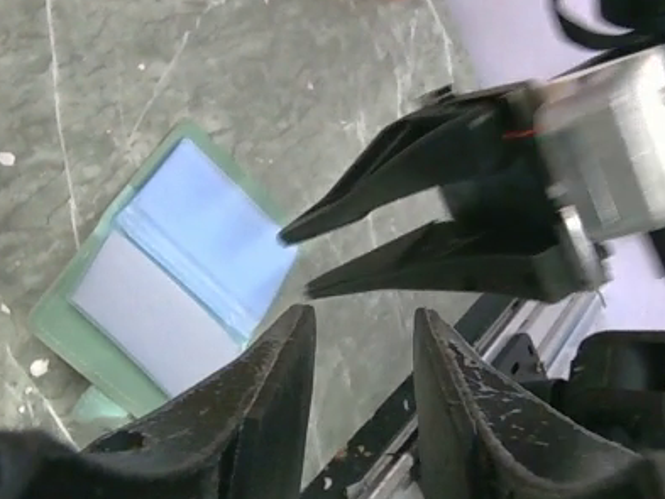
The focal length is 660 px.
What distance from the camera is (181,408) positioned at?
3.58 inches

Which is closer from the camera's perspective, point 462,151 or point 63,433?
point 462,151

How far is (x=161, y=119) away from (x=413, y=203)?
223 millimetres

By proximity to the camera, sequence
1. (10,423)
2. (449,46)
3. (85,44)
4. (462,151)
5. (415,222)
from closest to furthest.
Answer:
(462,151) < (10,423) < (85,44) < (415,222) < (449,46)

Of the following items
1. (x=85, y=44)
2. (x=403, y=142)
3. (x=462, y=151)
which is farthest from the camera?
(x=85, y=44)

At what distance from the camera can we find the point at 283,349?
0.127m

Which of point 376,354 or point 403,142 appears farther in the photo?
point 376,354

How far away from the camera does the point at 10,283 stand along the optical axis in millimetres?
293

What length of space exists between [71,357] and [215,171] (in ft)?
0.446

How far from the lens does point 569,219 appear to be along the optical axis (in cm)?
18.2

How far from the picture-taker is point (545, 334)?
62.4cm

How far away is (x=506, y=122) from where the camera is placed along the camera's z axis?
23.0cm

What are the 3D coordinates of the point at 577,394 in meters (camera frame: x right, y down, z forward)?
(0.164, 0.097, 0.434)

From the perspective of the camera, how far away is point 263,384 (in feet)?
0.343

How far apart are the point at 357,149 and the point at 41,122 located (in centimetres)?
23.1

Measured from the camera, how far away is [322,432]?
1.298 ft

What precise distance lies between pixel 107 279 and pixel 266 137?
0.520 feet

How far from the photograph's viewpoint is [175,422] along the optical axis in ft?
0.281

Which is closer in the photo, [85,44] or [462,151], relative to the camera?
[462,151]

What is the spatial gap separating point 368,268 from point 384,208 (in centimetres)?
21.8

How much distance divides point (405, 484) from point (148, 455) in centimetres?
39.4

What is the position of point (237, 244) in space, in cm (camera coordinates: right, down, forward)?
(-5.2, -0.3, 37.3)

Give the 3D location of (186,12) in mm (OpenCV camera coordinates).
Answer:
(-88, -143, 403)
